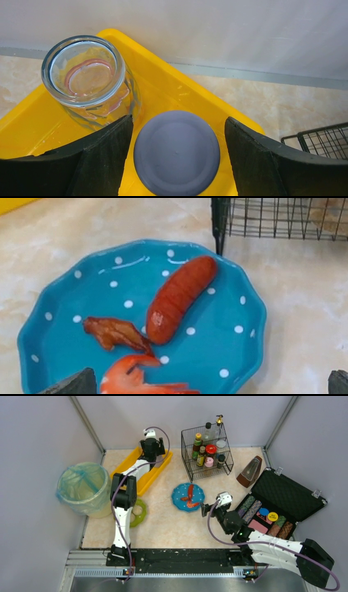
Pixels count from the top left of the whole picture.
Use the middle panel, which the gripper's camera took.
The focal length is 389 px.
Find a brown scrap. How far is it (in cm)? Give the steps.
Position in the image: (112, 331)
Edge pixels: (85, 332), (143, 336)
Apparent size = √((143 - 85)² + (336 - 332)²) = 58 px
Real size ≈ 4.8 cm
Depth = focal length · real size / apparent size = 389 · 4.8 / 58 = 32.2 cm
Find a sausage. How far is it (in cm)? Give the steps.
Position in the image: (180, 298)
Edge pixels: (162, 285), (190, 305)
Apparent size = √((190 - 162)² + (305 - 285)²) = 34 px
Real size ≈ 2.9 cm
Depth = focal length · real size / apparent size = 389 · 2.9 / 34 = 33.2 cm
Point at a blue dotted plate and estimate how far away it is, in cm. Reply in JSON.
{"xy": [218, 342], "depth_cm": 31.7}
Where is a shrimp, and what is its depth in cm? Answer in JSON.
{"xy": [141, 387], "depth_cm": 28.2}
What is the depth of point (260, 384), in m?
0.305
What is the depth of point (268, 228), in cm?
40.8
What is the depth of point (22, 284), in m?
0.373
